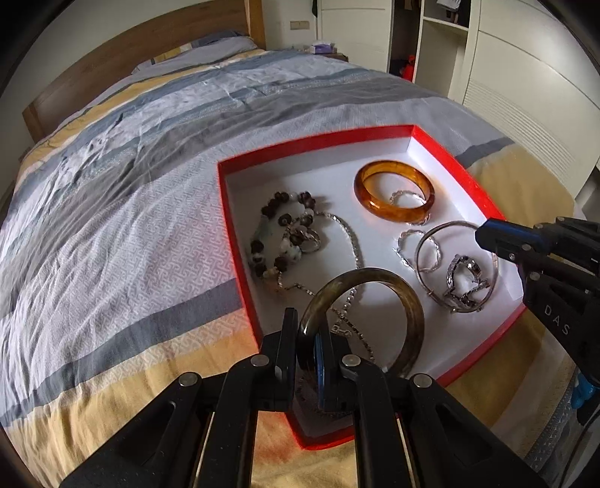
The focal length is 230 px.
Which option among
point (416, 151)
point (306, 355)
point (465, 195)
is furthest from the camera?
point (416, 151)

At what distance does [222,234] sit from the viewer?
17.7 centimetres

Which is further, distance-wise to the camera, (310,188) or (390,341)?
(310,188)

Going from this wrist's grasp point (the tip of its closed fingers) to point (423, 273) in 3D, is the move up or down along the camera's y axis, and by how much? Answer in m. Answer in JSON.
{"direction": "up", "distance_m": 0.021}

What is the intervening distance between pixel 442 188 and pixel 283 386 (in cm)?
22.6

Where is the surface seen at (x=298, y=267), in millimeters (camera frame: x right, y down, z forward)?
(-5, 8, 160)

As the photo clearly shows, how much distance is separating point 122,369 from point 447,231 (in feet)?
0.941

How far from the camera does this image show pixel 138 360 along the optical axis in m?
0.119

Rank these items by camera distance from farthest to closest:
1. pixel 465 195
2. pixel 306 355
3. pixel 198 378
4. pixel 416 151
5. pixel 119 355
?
1. pixel 416 151
2. pixel 465 195
3. pixel 119 355
4. pixel 306 355
5. pixel 198 378

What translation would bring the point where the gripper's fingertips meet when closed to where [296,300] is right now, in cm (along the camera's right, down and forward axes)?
(-0.6, -0.6, 1.7)

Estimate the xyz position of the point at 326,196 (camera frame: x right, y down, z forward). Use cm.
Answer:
(1.8, -5.1, 19.3)

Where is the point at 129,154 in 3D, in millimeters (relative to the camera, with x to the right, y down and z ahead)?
(-311, -181, 293)

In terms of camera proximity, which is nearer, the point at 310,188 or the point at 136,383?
the point at 136,383

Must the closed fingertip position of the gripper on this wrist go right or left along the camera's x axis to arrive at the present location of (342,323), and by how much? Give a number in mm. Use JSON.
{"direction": "right", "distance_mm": 24}

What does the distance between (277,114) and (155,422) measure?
35.7 centimetres

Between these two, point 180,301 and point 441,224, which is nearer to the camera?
point 180,301

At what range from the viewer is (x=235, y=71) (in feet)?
1.905

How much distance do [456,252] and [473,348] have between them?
8.1 centimetres

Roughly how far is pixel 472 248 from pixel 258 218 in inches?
7.36

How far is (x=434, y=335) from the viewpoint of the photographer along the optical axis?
0.435 ft

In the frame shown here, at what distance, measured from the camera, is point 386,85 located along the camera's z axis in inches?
15.87

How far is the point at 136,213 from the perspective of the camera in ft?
0.658

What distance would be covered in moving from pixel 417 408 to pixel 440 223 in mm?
172

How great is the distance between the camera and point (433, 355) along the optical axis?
12.5 cm

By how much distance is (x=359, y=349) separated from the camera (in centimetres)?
13.0

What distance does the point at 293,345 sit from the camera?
8.5 centimetres

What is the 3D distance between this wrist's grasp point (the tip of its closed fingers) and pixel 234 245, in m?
0.059
